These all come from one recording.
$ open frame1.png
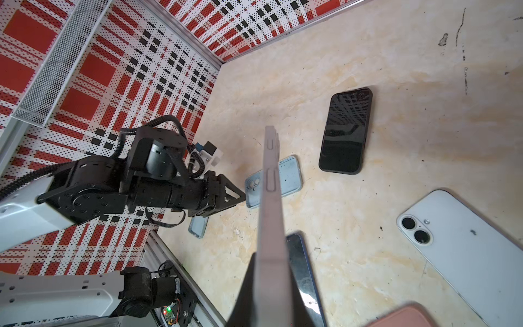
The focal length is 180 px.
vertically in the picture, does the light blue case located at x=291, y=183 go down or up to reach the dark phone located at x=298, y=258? down
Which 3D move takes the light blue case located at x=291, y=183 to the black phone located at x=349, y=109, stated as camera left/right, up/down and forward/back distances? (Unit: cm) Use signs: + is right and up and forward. (+9.9, +13.1, -4.7)
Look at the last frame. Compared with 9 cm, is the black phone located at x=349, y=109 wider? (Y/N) N
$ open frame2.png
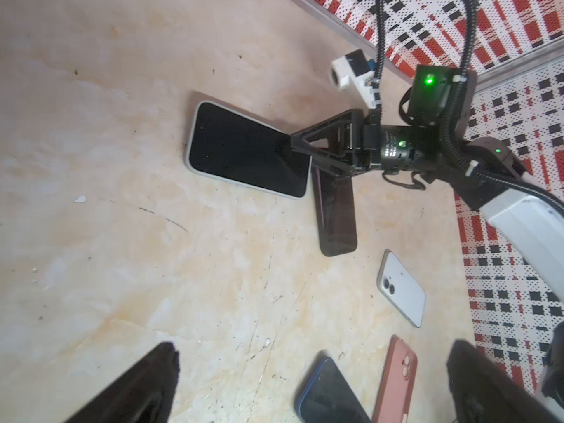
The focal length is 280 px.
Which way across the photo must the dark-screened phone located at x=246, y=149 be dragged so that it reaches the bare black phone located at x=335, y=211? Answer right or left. right
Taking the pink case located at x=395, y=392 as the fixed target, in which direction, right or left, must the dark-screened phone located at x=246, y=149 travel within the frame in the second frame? right
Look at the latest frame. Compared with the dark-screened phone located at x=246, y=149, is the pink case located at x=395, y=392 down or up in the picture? down
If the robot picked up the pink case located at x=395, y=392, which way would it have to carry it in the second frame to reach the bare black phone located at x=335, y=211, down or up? up
